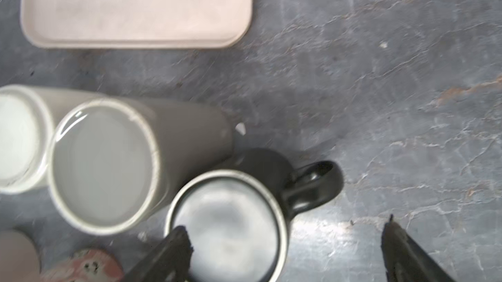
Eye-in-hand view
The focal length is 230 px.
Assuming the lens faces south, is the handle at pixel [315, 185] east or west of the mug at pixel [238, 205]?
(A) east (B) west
(B) west

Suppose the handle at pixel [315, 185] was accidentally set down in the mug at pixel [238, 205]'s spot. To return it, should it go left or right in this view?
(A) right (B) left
(A) right

